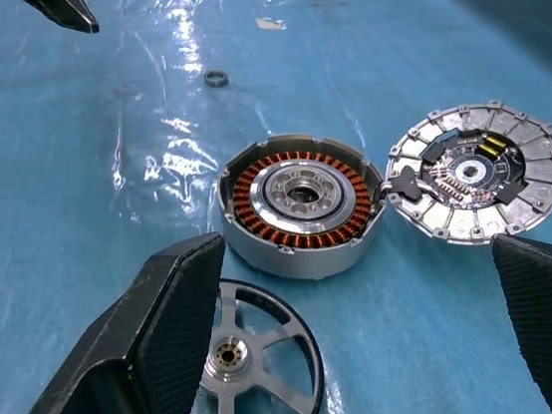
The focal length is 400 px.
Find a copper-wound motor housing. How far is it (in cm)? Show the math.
Position in the image: (302, 214)
Endpoints: (220, 207), (384, 207)
Size in the image = 384 − 220 = 164 px
Real size ≈ 8.8 cm
Depth = focal length × real size / size in the image = 400 × 8.8 / 164 = 21.5 cm
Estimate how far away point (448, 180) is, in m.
0.217
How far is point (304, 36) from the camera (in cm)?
42.5
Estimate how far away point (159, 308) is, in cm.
6.7
